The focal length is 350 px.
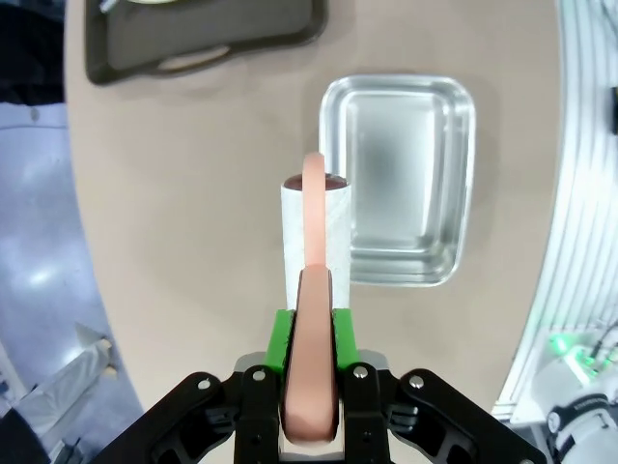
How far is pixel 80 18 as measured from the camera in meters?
0.33

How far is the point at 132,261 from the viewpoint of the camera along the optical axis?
0.44 meters

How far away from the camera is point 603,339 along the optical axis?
1.510 ft

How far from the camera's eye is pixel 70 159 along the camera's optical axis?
137.3 centimetres

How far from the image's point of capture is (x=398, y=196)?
1.134ft

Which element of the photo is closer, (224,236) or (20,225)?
(224,236)

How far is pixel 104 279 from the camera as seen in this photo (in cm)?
46.0

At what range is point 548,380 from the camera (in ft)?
1.68

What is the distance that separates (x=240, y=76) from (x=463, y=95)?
0.710 feet

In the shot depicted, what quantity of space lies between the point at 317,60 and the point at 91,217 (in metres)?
0.36

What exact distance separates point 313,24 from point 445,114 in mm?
151

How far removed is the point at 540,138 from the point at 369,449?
0.35 meters

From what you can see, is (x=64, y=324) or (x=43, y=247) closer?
(x=43, y=247)

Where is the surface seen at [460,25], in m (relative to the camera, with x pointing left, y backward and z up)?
(-0.146, -0.272, 0.204)

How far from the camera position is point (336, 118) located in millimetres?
295

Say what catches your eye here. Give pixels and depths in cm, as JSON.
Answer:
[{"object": "pink-handled white lint roller", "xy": [314, 233], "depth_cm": 17.7}]

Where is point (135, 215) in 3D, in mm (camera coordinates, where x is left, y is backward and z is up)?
(219, -409, 28)
